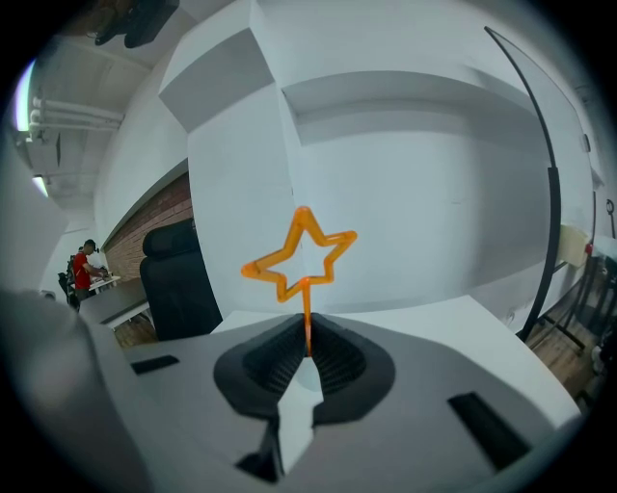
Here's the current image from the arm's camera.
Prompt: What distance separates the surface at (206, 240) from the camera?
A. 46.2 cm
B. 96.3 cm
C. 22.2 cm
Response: A

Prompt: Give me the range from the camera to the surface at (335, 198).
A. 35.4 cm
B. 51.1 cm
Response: B

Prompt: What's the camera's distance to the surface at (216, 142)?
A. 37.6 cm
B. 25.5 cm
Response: A

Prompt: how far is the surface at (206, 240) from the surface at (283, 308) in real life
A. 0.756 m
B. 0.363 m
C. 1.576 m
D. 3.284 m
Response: B

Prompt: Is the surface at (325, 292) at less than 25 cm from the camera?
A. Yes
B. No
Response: B

